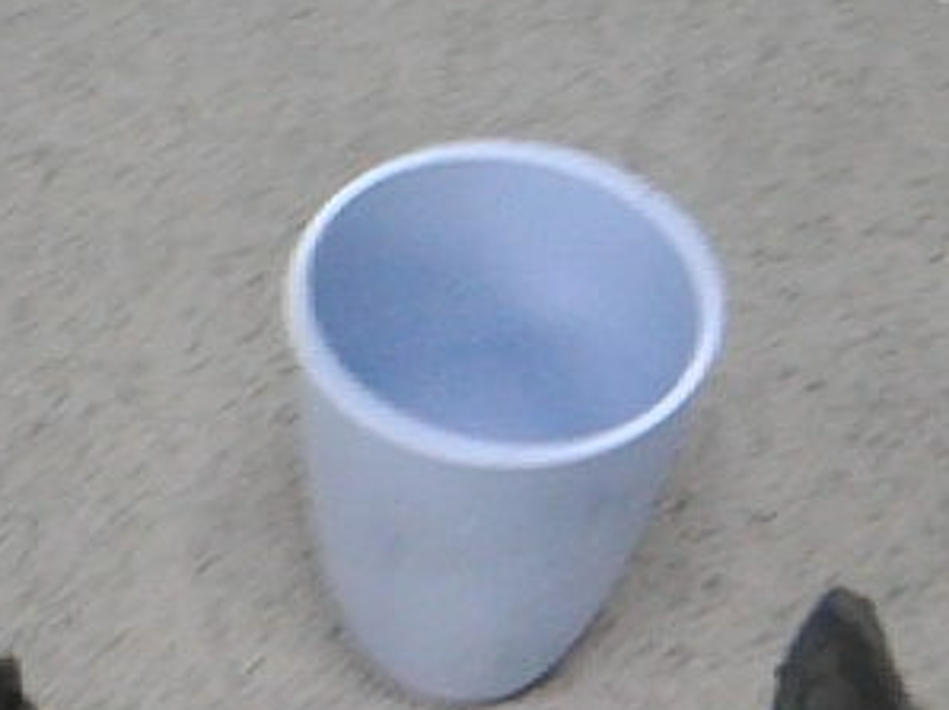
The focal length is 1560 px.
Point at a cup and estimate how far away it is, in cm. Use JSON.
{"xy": [498, 307], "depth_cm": 33.4}
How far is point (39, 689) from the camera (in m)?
0.344
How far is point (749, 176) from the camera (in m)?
0.467
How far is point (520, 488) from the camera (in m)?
0.264
